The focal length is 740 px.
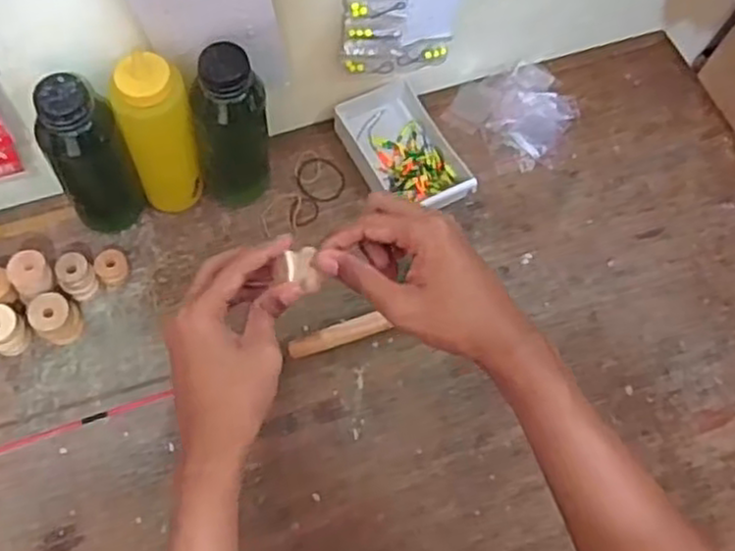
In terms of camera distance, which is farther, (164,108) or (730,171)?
(730,171)

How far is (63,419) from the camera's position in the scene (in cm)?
62.1

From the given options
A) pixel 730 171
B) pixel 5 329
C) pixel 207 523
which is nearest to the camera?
pixel 207 523

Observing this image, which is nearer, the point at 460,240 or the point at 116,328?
the point at 460,240

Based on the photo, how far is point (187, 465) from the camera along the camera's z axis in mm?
418

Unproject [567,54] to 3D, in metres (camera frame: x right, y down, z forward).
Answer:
(0.210, -0.238, 0.791)

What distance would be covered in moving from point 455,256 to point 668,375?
0.347m

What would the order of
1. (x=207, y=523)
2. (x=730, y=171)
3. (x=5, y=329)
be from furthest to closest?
(x=730, y=171) → (x=5, y=329) → (x=207, y=523)

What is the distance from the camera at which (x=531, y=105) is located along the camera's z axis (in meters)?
0.765

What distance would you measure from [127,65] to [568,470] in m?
0.409

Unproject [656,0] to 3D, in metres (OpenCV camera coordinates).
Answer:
(0.295, -0.286, 0.771)

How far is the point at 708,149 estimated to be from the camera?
0.775 metres

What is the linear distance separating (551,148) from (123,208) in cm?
42.7

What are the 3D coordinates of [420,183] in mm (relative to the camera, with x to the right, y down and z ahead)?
(50, -92, 731)

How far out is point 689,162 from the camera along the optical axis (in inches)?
30.25

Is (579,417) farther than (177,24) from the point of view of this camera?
No

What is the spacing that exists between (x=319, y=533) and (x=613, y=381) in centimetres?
28.9

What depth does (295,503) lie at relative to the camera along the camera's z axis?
621 mm

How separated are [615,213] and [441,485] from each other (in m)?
0.316

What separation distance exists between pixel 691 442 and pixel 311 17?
48.9 cm

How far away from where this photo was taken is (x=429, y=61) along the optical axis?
2.246ft

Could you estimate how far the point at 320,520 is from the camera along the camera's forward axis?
2.032 feet

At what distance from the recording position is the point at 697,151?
774 mm
